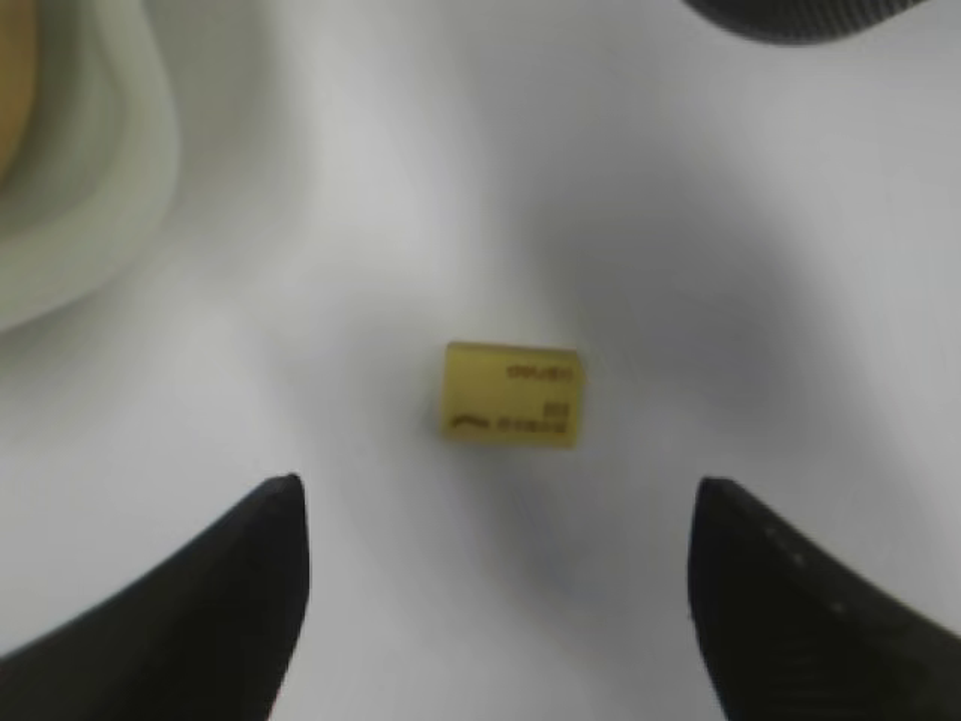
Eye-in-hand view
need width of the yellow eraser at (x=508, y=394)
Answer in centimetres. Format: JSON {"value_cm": 2.2}
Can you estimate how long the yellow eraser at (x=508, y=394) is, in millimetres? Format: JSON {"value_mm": 32}
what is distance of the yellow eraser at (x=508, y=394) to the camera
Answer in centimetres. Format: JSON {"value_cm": 17.0}
